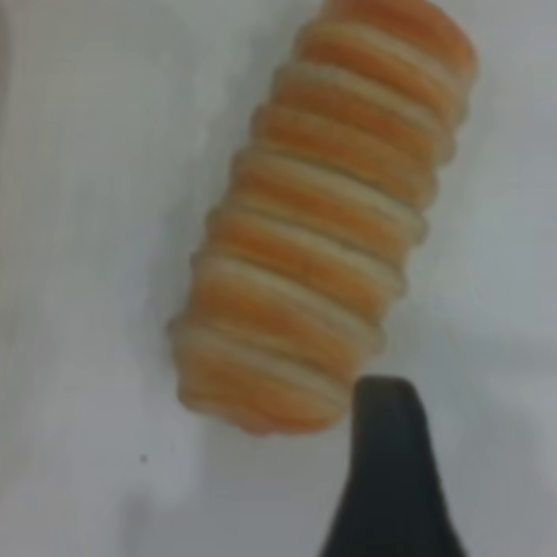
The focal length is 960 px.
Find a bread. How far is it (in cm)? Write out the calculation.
Pixel: (314, 228)
Endpoints: (232, 174), (416, 244)
Span in pixels = sqrt((416 - 232)**2 + (244 - 174)**2) = 197 px
Actual span ~ 5.9 cm
Distance from the camera = focal length * actual span / span in pixels = 960 * 5.9 / 197 = 28.8 cm
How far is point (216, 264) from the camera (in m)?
0.281
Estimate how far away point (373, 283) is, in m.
0.276
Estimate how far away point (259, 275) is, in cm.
27.5
